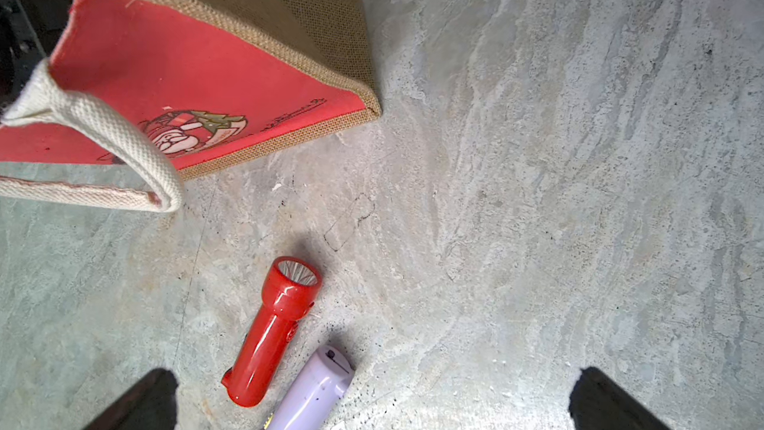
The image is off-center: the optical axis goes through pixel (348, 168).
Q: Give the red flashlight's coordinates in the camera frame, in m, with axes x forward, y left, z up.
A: (0.318, 0.055, -0.088)
